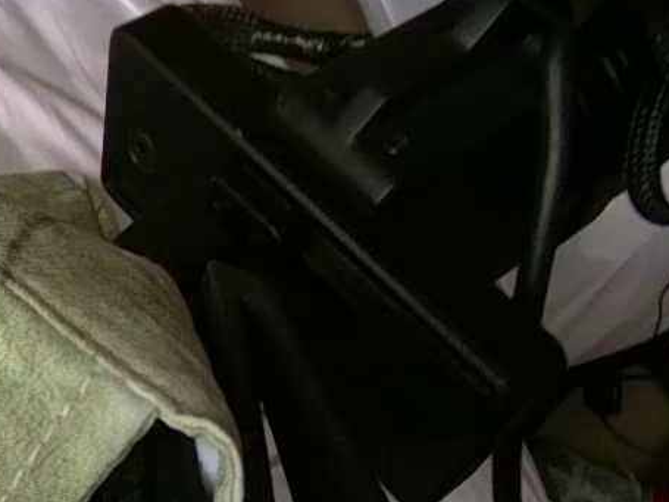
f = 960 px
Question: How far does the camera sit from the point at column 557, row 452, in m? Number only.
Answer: 1.564

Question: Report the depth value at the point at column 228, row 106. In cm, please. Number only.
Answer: 18.6

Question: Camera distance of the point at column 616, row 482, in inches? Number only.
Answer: 60.1

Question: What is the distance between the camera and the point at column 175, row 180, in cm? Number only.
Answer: 19.7

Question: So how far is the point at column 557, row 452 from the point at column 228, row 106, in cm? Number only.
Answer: 146.2

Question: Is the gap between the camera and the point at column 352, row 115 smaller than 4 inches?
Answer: no

